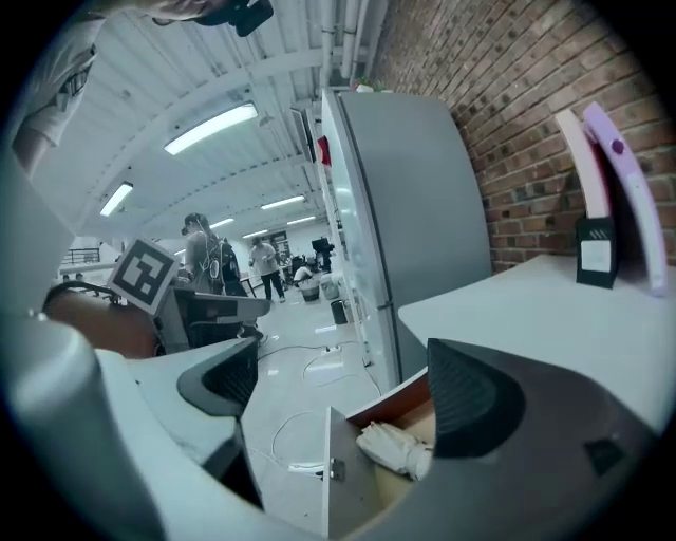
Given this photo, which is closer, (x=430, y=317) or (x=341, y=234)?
(x=430, y=317)

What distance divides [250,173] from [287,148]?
1065 millimetres

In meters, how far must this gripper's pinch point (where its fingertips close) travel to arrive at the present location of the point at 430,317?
0.238

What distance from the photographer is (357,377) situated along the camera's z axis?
1012 mm

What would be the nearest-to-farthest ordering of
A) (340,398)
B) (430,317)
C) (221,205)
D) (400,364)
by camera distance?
(430,317), (400,364), (340,398), (221,205)

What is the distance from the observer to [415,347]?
21.40 inches

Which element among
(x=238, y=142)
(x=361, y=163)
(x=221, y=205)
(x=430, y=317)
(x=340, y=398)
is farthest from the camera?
(x=221, y=205)

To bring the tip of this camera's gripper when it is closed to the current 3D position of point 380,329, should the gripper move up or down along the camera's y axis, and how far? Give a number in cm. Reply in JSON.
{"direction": "down", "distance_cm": 17.7}

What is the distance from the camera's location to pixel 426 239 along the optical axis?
1.666 feet

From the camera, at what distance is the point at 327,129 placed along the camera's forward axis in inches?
22.09

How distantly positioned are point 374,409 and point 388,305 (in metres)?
0.315

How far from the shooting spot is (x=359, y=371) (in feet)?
3.528

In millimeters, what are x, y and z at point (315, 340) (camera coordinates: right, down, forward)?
(-265, 855, 1660)

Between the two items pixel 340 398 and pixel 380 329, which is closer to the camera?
pixel 380 329

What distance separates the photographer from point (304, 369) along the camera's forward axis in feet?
3.997

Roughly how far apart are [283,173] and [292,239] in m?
1.691

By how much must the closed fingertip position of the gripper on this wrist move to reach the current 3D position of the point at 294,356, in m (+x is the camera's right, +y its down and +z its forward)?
(-0.439, 0.868, 1.316)

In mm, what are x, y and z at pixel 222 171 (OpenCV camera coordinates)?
(-2483, -1956, 2673)

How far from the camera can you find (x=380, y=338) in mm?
550

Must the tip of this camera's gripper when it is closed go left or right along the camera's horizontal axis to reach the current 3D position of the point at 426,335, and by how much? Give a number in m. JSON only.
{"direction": "right", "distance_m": 0.141}

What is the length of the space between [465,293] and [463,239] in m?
0.331

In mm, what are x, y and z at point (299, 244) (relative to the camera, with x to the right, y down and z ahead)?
(-1079, -519, 4248)

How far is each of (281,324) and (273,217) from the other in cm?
284.5

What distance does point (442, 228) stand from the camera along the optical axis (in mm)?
510

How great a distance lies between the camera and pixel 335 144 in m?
0.520

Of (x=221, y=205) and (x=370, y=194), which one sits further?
(x=221, y=205)

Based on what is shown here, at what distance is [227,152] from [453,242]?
11.479ft
